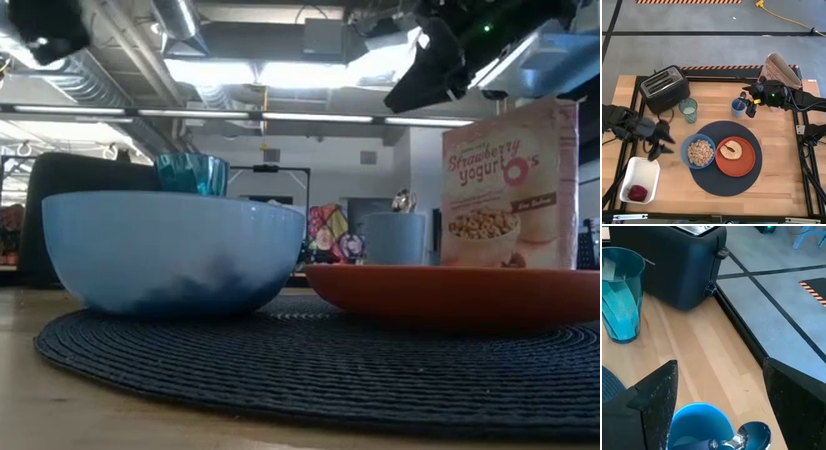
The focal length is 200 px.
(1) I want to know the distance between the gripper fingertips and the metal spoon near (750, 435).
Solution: I estimate 12.8 cm.
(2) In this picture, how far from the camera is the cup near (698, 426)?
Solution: 27.1 cm.
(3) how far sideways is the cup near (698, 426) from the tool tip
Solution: Just about 0.9 cm left.
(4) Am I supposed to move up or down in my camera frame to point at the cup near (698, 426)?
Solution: I'd say down.
